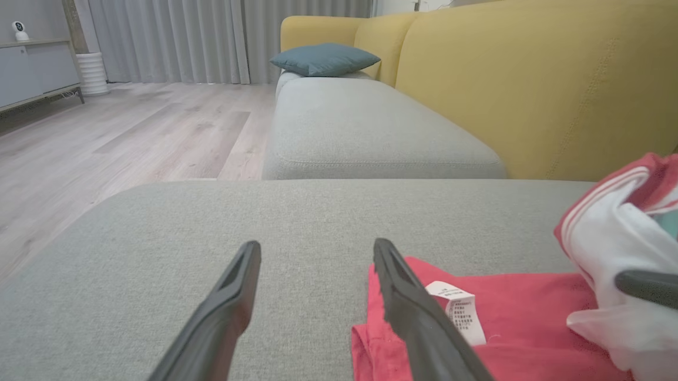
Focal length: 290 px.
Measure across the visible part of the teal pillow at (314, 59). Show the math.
True size: about 64.7 cm
Edges: (271, 59), (380, 59)
Size in pixels = 380 - 271 = 109 px
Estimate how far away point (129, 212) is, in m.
0.361
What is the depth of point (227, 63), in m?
3.290
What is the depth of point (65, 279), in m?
0.263
